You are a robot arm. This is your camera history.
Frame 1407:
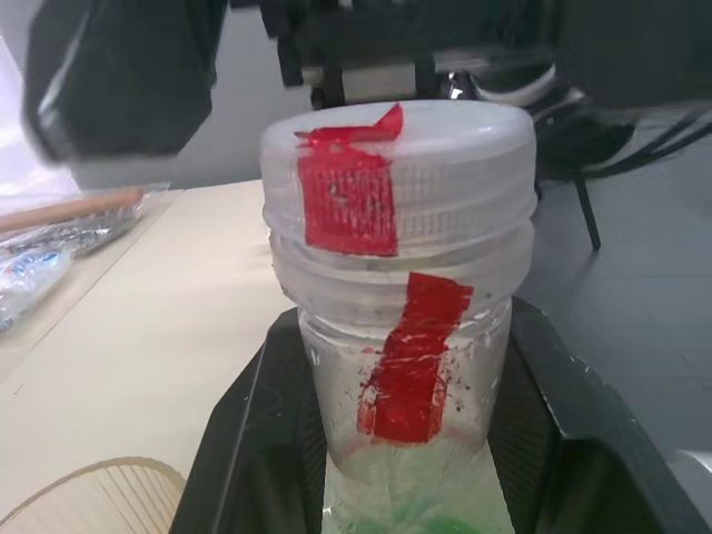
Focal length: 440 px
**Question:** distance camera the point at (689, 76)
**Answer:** 88 mm

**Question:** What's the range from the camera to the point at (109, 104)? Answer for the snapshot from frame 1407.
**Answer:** 81 mm

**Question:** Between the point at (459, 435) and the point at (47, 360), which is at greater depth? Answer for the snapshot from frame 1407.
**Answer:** The point at (47, 360)

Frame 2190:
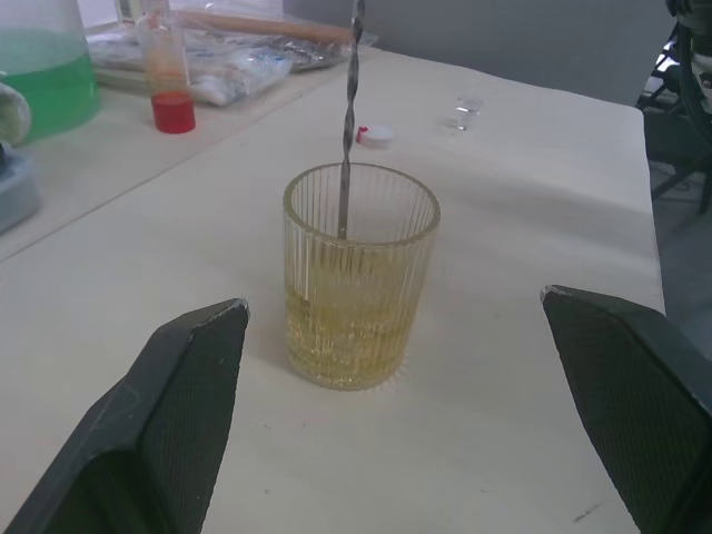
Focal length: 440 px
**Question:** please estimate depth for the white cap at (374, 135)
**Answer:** 426 mm

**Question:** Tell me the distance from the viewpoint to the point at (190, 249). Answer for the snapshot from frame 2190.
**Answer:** 284 mm

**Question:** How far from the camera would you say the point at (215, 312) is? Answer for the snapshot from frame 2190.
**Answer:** 85 mm

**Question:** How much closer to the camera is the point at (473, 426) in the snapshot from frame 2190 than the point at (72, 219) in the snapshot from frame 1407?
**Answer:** 321 mm

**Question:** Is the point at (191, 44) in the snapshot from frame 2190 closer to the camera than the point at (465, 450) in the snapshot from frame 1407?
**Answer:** No

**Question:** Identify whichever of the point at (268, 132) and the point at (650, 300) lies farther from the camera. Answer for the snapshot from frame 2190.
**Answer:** The point at (268, 132)

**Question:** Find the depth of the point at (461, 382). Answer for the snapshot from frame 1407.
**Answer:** 61 mm

